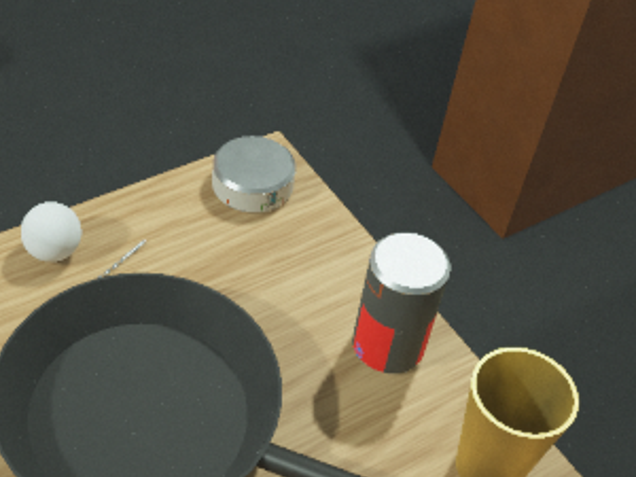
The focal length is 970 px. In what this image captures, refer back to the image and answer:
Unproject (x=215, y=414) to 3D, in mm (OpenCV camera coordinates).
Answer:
(-88, 150, 825)

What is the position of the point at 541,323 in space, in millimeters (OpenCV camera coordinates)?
(427, 163, 1912)

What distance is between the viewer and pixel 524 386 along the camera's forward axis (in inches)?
31.07

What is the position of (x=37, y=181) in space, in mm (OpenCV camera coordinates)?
(-596, -121, 2026)

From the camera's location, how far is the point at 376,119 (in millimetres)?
2263

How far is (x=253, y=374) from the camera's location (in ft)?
2.746

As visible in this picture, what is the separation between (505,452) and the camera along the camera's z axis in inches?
29.16

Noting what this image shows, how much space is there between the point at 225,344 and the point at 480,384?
0.227 m

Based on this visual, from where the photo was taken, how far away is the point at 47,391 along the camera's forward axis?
821mm

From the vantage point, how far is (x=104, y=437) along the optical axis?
79.8 cm

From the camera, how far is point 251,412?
0.824m

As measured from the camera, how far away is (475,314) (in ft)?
6.264

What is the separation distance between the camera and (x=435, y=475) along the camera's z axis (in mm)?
814
